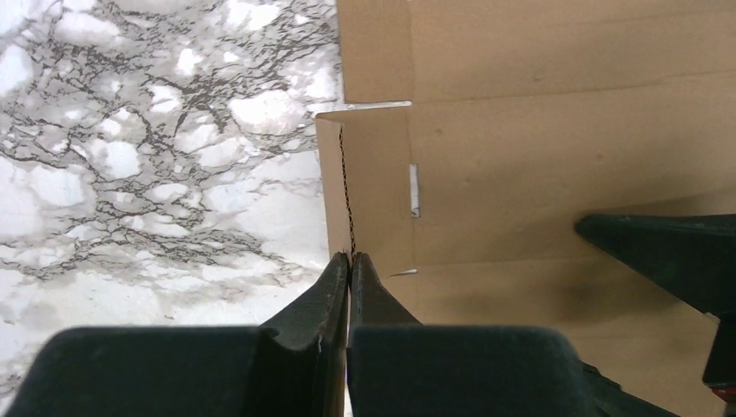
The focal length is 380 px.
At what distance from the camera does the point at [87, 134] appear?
Around 208 millimetres.
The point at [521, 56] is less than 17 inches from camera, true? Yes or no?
yes
